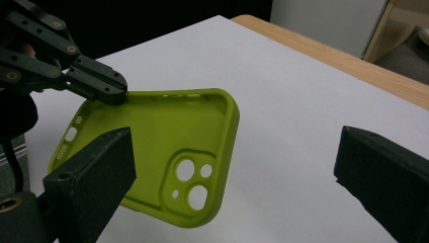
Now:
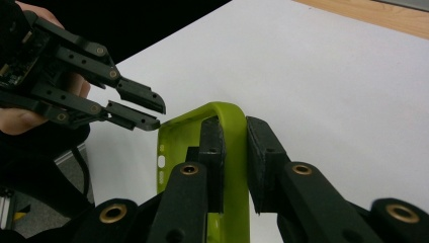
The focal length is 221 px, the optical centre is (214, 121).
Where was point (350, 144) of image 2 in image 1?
[299, 158]
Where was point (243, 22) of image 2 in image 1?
[208, 43]
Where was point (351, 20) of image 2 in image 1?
[301, 54]
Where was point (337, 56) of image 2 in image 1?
[289, 82]
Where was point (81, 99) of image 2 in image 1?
moved
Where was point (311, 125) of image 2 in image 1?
[266, 140]
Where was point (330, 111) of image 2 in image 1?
[283, 129]
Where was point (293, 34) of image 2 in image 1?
[253, 60]
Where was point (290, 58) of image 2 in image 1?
[250, 79]
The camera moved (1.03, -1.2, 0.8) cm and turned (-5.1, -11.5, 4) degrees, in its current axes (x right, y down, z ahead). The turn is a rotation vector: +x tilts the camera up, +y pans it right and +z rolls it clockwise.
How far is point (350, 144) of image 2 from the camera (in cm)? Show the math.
Match in image 1: (299, 158)
Lens distortion: small
With the camera's turn undone = (299, 158) rotated by (5.1, 11.5, -4) degrees = (356, 133)
Shift in y = 133 - 144 = -11 px
Pixels from centre = 133 - 121 = 12 px
Depth = (focal length · move down - pixels from centre · move ahead) / shift = (221 · (-1.2) - 12 · 0.8) / (-11) = (-265.2 - 9.6) / (-11) = -274.8 / (-11) = 25.0 cm
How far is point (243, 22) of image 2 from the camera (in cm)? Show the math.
Match in image 1: (208, 43)
Lens distortion: small
With the camera's turn undone = (208, 43) rotated by (5.1, 11.5, -4) degrees = (247, 18)
Shift in x = 247 - 243 = 4 px, too small to triangulate
Estimated depth ≈ 47.4 cm
